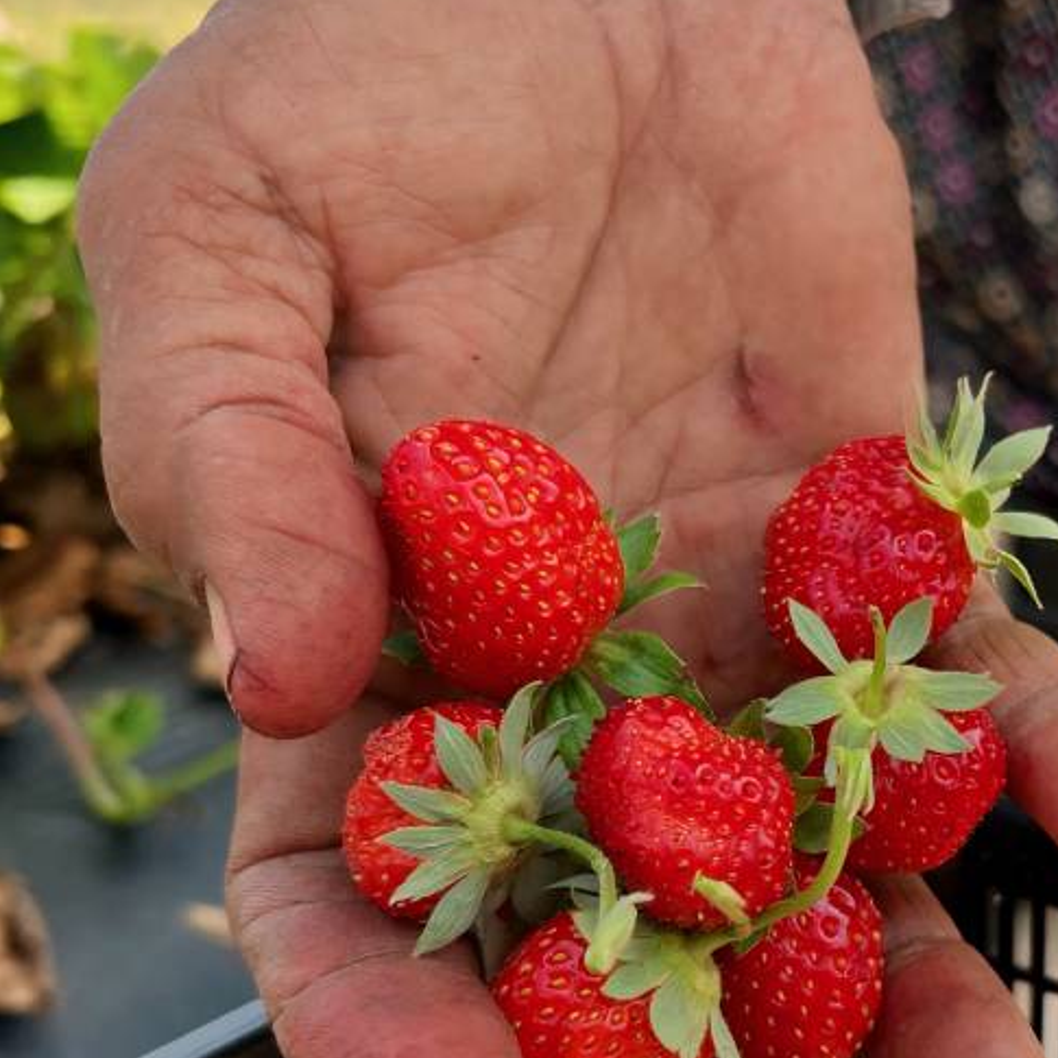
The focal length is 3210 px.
**Question:** Judging by depth only, is the point at (692, 46) nearer to the viewer than the green strawberry calyx at (481, 812)?
a) No
b) Yes
**Answer:** a)

**Question:** How much larger is the depth of the point at (860, 345) than that of the point at (856, 677)?
a) 0.087m
b) 0.055m
c) 0.035m
**Answer:** a)

**Question:** Tell me the distance from the viewpoint to the strawberry at (897, 526).
a) 0.250m
b) 0.617m
c) 0.392m
**Answer:** c)

